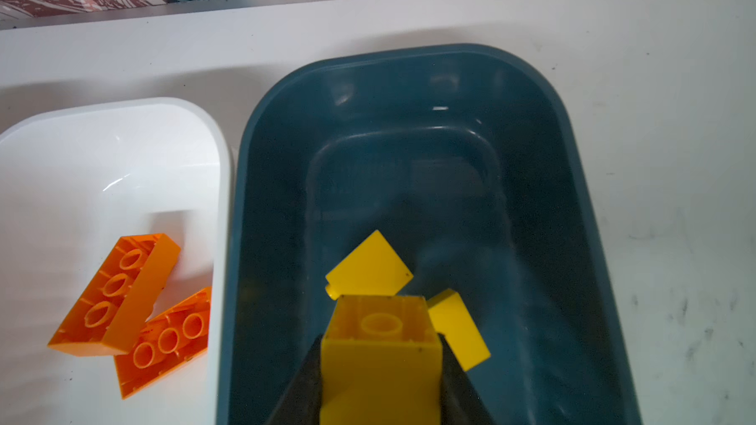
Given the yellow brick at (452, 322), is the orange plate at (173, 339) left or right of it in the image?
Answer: left
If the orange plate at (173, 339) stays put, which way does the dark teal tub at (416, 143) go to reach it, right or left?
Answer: left
